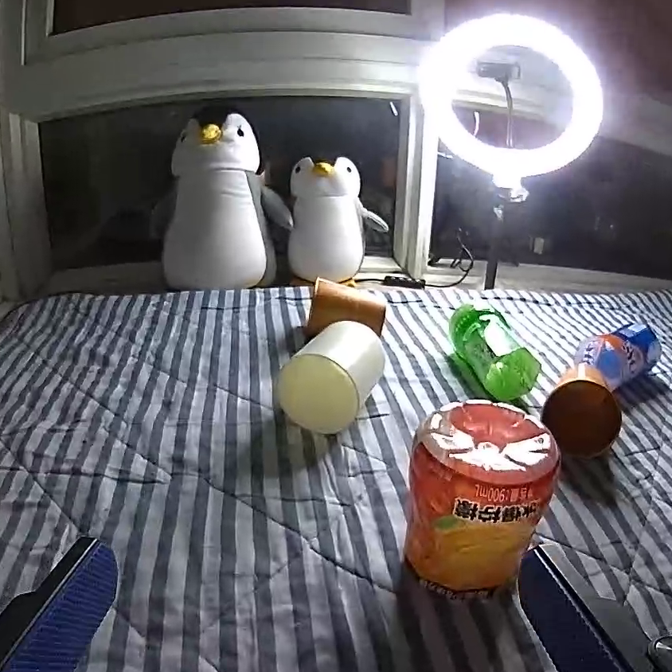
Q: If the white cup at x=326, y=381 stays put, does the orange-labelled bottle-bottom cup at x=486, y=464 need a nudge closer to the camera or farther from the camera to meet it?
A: farther
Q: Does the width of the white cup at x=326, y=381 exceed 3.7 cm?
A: Yes
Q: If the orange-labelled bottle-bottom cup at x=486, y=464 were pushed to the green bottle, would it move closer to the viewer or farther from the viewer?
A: farther
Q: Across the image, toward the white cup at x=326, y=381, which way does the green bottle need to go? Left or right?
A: left
